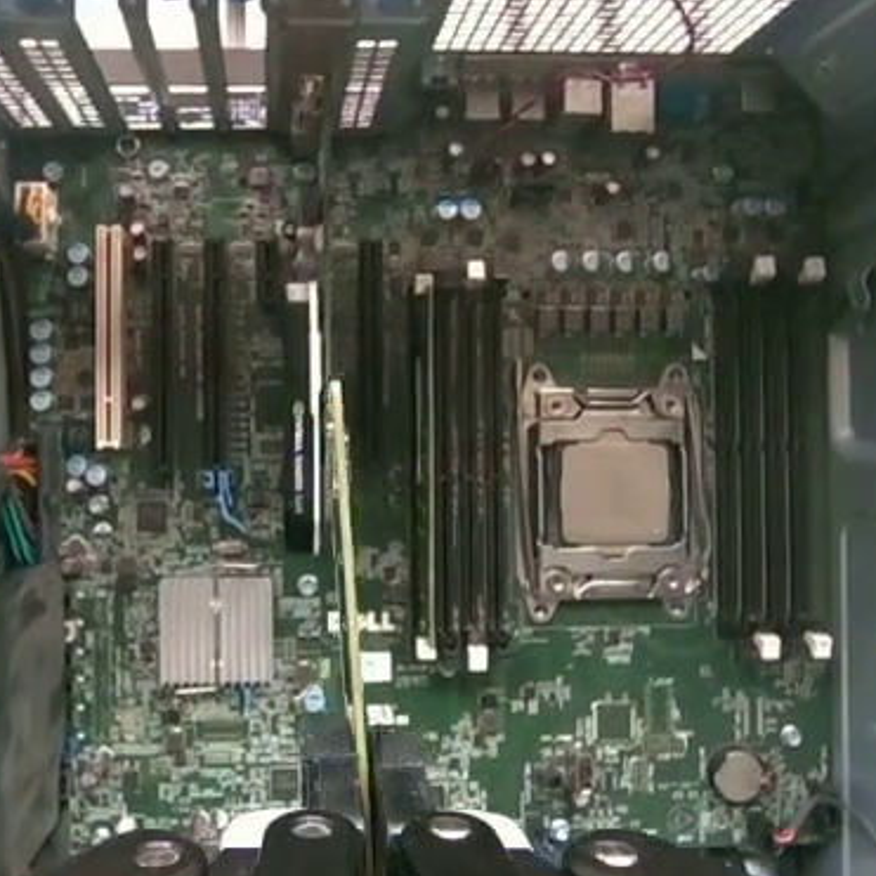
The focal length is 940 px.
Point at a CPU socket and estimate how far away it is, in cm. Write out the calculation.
Location: (615, 525)
Endpoints: (613, 388), (613, 600)
Size in pixels = 600 − 388 = 212 px
Actual size ≈ 8.4 cm
Distance = focal length × actual size ÷ size in pixels = 940 × 8.4 ÷ 212 = 37.2 cm
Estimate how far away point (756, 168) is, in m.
0.381
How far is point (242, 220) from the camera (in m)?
0.374
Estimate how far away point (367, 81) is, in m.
0.314
